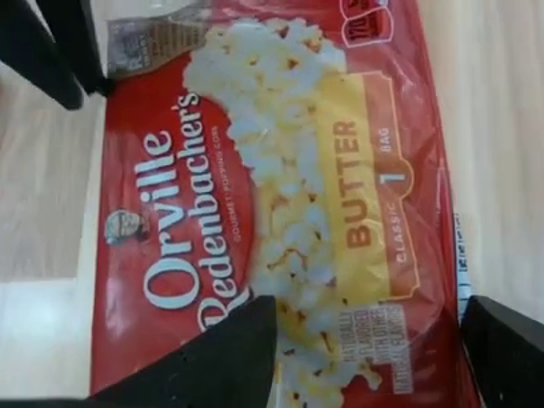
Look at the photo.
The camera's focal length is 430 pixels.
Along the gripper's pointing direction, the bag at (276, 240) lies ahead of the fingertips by 0.8 centimeters.
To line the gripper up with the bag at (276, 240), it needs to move 2.5 centimeters left.
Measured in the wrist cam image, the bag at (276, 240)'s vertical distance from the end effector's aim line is 1.7 centimeters up.
